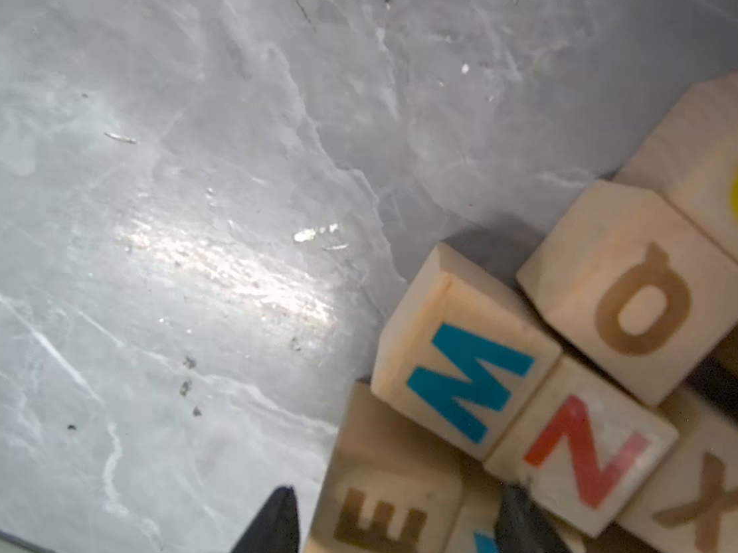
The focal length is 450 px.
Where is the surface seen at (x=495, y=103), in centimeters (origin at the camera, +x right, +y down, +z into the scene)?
(3.0, -3.8, 10.3)

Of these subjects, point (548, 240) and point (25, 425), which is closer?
point (548, 240)

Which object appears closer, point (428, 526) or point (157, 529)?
point (428, 526)

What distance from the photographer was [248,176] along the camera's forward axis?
11.2cm

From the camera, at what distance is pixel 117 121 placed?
0.365 feet

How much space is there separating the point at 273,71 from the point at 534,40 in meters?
0.061

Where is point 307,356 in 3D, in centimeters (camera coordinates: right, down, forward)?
(-1.6, 2.0, 12.3)

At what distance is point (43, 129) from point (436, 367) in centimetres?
11.2

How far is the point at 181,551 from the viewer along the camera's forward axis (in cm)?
14.3

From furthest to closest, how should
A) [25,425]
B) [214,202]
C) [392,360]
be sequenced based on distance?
[25,425] > [214,202] > [392,360]

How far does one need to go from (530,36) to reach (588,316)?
0.060 meters

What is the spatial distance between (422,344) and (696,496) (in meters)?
0.064

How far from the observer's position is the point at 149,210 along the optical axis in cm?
11.6

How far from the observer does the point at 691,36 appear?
9.7cm

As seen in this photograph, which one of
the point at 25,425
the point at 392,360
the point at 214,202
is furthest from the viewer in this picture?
the point at 25,425

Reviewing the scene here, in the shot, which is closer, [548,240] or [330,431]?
[548,240]

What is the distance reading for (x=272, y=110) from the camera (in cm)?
10.8

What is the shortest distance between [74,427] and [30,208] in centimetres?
6.0

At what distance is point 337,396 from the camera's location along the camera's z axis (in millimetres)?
125

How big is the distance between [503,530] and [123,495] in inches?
4.48

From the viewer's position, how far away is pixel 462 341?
89 mm

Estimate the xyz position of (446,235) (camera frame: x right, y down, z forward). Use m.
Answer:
(0.020, -0.010, 0.112)

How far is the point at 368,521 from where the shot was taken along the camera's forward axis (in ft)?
0.330
